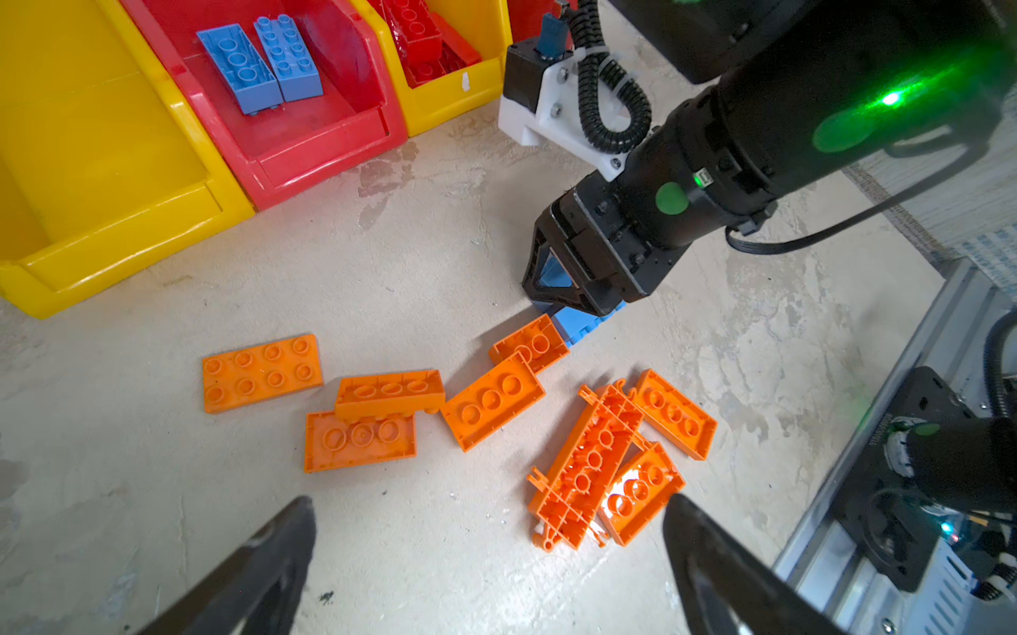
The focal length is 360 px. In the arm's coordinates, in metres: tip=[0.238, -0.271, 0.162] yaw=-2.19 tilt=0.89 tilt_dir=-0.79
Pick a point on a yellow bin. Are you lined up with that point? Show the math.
Yellow bin: at (118, 183)
Spot straight below the gripper: (438, 487)
Error right in the picture ≈ -0.230 m
Error up in the picture ≈ 0.183 m
Picture right, in the arm's axes = (cos(yaw), sin(yaw)) = (cos(-2.19), sin(-2.19)) = (-0.580, -0.814)
Picture up, in the arm's axes = (-sin(yaw), cos(yaw)) = (0.814, -0.580)
Move = error right × picture right + error up × picture up = -0.230 × (-0.580, -0.814) + 0.183 × (0.814, -0.580) = (0.282, 0.081) m
Goal = tip + move = (0.238, -0.271) + (0.282, 0.081) = (0.520, -0.190) m
Length of the move = √(0.282² + 0.081²) = 0.293 m
Lined up (within 0.02 m)? 0.293 ≥ 0.02, so no
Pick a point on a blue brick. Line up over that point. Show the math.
Blue brick: at (284, 45)
Spot straight below the gripper: (438, 487)
Error right in the picture ≈ -0.141 m
Error up in the picture ≈ 0.311 m
Picture right, in the arm's axes = (cos(yaw), sin(yaw)) = (cos(-2.19), sin(-2.19)) = (-0.580, -0.814)
Picture up, in the arm's axes = (-sin(yaw), cos(yaw)) = (0.814, -0.580)
Move = error right × picture right + error up × picture up = -0.141 × (-0.580, -0.814) + 0.311 × (0.814, -0.580) = (0.335, -0.066) m
Goal = tip + move = (0.238, -0.271) + (0.335, -0.066) = (0.573, -0.337) m
Length of the move = √(0.335² + (-0.066)²) = 0.341 m
Lined up before the move (within 0.02 m)? 0.341 ≥ 0.02, so no
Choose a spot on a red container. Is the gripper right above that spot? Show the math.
Red container: at (291, 146)
Spot straight below the gripper: (438, 487)
Error right in the picture ≈ -0.108 m
Error up in the picture ≈ 0.195 m
Picture right, in the arm's axes = (cos(yaw), sin(yaw)) = (cos(-2.19), sin(-2.19)) = (-0.580, -0.814)
Picture up, in the arm's axes = (-sin(yaw), cos(yaw)) = (0.814, -0.580)
Move = error right × picture right + error up × picture up = -0.108 × (-0.580, -0.814) + 0.195 × (0.814, -0.580) = (0.221, -0.025) m
Goal = tip + move = (0.238, -0.271) + (0.221, -0.025) = (0.459, -0.296) m
Length of the move = √(0.221² + (-0.025)²) = 0.222 m
Lined up (within 0.02 m)? 0.222 ≥ 0.02, so no
